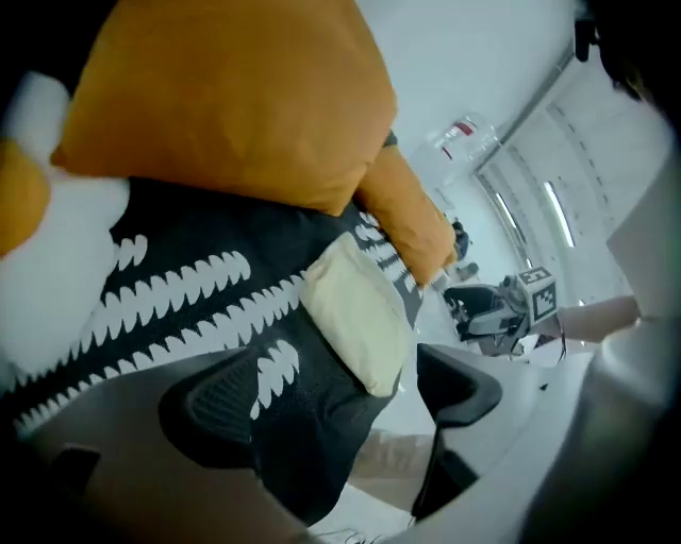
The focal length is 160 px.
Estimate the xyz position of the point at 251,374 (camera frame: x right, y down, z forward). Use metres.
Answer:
(-0.056, 0.067, 0.085)

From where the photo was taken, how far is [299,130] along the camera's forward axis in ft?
0.57

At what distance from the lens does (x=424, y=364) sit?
0.09 m

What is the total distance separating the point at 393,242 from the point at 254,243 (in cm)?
45.0

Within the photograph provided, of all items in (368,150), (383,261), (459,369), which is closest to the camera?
(459,369)

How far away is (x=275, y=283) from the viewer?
22.2cm

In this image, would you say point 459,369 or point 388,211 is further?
point 388,211

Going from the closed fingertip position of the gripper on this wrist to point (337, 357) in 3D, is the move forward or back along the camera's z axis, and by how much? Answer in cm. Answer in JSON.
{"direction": "forward", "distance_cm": 12.1}

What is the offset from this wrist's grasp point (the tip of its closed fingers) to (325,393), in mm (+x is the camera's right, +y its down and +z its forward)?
(-27, 118, 80)

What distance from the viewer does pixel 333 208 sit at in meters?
0.36

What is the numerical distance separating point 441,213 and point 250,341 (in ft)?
2.46

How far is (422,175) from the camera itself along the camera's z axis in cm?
94.3

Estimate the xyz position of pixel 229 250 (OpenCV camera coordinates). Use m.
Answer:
(-0.152, -0.028, 0.196)

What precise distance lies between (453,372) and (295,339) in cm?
18.5

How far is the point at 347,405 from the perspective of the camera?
7.83 inches

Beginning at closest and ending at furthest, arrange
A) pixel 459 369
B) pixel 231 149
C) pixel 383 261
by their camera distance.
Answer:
pixel 459 369
pixel 231 149
pixel 383 261

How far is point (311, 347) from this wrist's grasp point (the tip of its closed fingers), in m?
0.12

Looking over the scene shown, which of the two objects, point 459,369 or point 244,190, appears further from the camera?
point 244,190

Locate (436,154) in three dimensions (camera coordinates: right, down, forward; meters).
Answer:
(0.672, -0.800, 0.855)

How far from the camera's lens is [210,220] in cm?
19.1

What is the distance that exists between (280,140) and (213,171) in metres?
0.10

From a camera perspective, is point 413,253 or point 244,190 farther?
point 413,253

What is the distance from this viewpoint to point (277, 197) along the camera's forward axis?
25.6cm

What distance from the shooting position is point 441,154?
2.772 feet

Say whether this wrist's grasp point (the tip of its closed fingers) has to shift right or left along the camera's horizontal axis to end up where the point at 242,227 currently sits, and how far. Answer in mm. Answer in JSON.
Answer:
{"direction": "left", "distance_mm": 158}

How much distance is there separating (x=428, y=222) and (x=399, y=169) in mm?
220

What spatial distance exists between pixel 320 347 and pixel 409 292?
375mm
